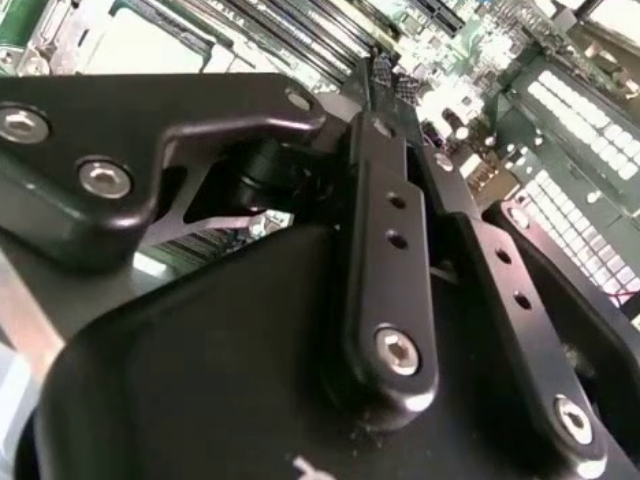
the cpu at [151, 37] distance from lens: 22.0 centimetres
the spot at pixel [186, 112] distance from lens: 9.6 centimetres
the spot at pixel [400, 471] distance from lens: 6.6 centimetres
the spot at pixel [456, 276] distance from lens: 10.3 centimetres
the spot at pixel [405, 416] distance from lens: 6.7 centimetres
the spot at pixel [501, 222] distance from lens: 12.6 centimetres
